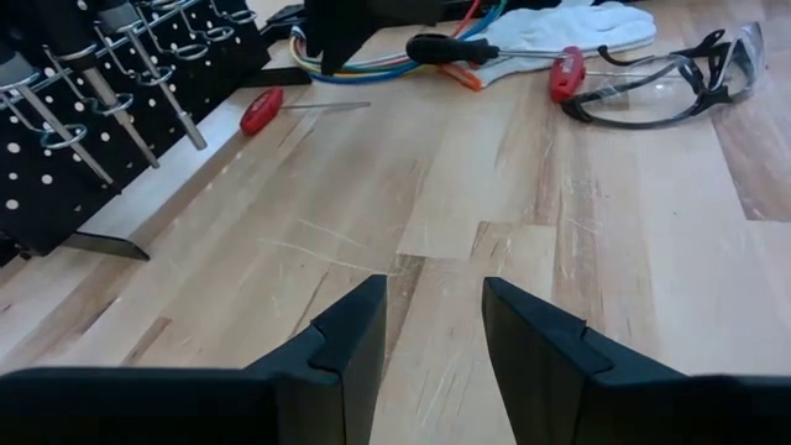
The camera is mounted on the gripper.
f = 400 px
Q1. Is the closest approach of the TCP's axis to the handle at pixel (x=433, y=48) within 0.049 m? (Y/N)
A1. N

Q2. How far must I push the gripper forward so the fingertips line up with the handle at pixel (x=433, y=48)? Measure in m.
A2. 0.319 m along the approach axis.

